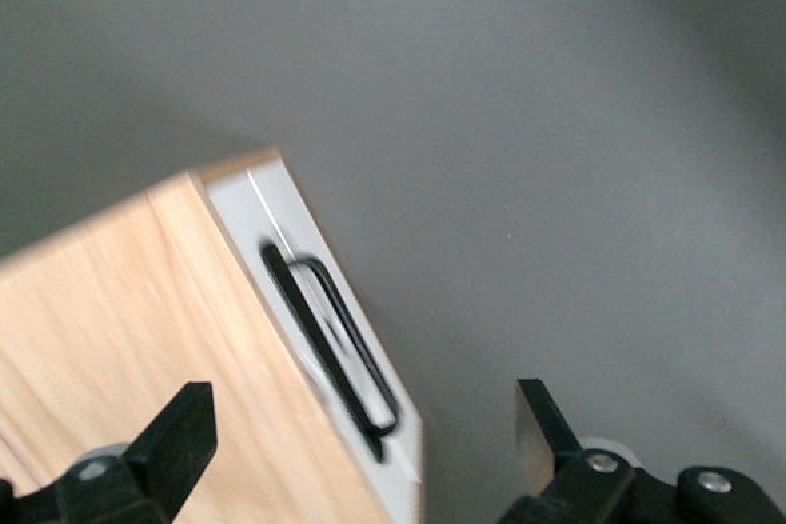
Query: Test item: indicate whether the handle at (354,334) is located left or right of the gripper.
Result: left
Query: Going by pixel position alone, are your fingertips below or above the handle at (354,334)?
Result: below
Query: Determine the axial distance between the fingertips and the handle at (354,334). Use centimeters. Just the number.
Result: 26.4
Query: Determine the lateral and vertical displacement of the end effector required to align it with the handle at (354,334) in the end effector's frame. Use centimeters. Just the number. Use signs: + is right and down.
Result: (-2.8, 5.7)
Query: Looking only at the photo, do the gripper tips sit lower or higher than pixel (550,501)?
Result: higher
